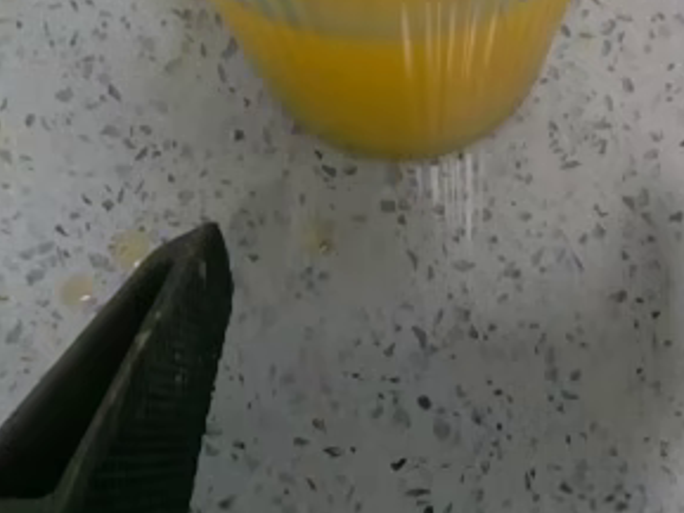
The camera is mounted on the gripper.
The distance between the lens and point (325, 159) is 18cm.
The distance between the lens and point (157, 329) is 10cm.
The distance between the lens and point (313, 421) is 17cm.
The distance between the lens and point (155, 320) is 10cm.
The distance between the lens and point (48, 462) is 8cm.
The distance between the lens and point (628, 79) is 18cm.
